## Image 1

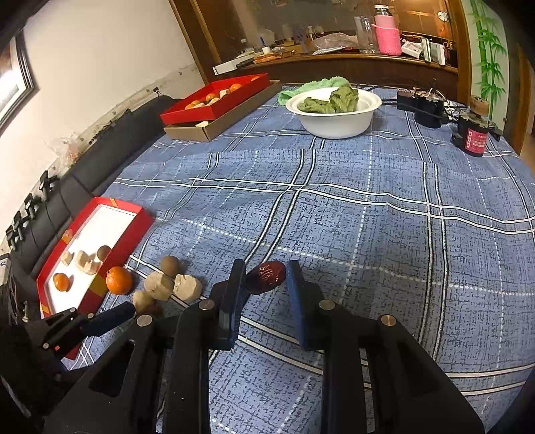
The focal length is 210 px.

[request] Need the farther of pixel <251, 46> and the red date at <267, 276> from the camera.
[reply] pixel <251, 46>
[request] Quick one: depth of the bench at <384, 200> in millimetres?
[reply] approximately 180 mm
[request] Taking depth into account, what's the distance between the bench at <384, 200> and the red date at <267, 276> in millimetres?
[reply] approximately 142 mm
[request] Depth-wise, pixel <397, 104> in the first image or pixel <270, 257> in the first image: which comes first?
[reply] pixel <270, 257> in the first image
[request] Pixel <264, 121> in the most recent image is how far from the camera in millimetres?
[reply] approximately 391 mm
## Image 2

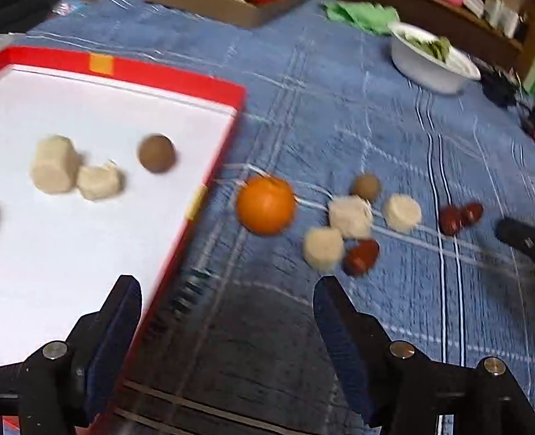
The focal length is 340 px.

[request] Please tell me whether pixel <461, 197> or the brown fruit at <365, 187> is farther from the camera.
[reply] pixel <461, 197>
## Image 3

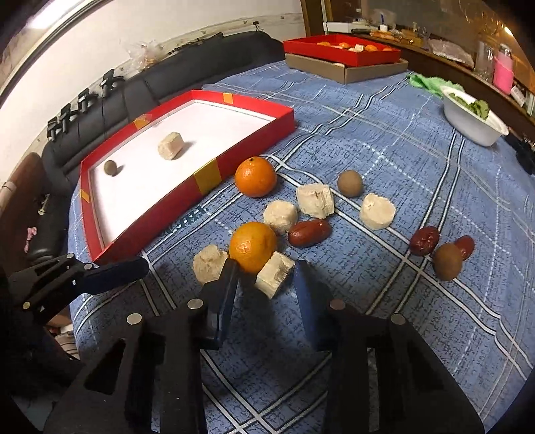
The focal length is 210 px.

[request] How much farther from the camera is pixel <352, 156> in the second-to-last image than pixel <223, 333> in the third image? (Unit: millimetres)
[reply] 195 mm
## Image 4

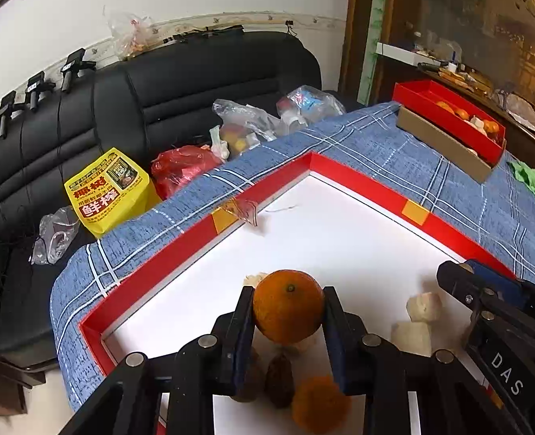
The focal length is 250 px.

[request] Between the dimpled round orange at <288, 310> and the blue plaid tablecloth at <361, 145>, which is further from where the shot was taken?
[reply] the blue plaid tablecloth
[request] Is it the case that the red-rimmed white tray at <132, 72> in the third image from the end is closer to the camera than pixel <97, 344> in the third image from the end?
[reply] no
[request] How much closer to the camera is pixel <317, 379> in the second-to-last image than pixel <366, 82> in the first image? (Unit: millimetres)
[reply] 430 mm
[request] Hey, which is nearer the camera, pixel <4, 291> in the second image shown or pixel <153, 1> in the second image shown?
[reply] pixel <4, 291> in the second image shown
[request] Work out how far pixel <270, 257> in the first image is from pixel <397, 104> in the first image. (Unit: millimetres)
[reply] approximately 382 mm
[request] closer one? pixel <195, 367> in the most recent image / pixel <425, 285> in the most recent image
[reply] pixel <195, 367> in the most recent image
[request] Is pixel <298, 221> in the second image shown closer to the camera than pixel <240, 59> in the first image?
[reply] yes
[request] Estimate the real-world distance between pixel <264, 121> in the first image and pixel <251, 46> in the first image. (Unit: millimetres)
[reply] approximately 1010 mm
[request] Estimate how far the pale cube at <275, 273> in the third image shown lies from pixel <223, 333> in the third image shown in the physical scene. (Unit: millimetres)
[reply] approximately 49 mm
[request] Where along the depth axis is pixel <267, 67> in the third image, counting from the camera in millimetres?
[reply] approximately 442 mm
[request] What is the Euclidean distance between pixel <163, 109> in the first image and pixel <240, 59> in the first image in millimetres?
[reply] approximately 621 mm
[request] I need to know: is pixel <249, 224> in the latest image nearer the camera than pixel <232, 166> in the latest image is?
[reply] yes
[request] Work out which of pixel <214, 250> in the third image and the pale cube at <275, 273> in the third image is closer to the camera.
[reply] the pale cube at <275, 273> in the third image
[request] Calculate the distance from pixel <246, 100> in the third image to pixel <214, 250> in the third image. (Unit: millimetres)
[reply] approximately 233 mm
